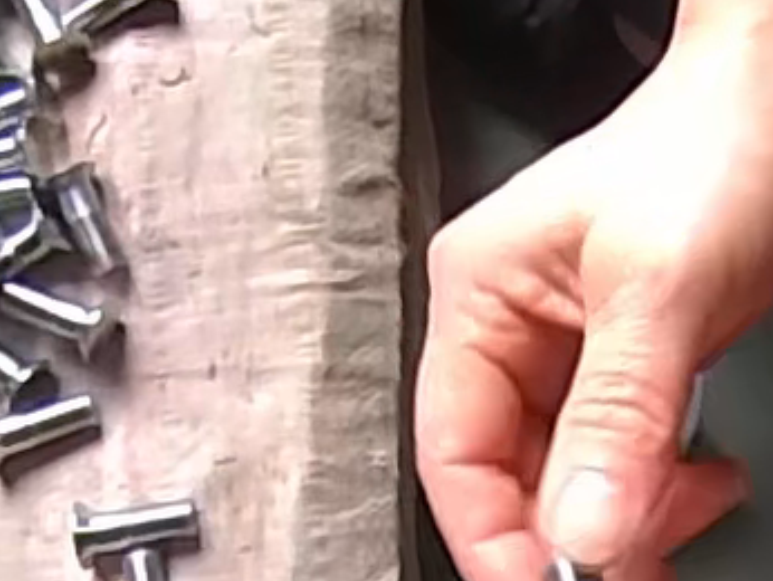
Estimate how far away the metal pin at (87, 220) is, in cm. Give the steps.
Endpoints: (67, 166), (105, 279)
Physical span ≈ 3.7 cm
Span in the image = √((105 - 67)² + (279 - 166)²) = 119 px
Focal length ≈ 1350 px
Depth = focal length × physical span / span in the image = 1350 × 3.7 / 119 = 42.0 cm
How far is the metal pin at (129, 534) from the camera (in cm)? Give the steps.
Endpoints: (71, 539), (202, 530)
Physical span ≈ 3.9 cm
Span in the image = √((202 - 71)² + (539 - 530)²) = 131 px
Depth = focal length × physical span / span in the image = 1350 × 3.9 / 131 = 40.2 cm
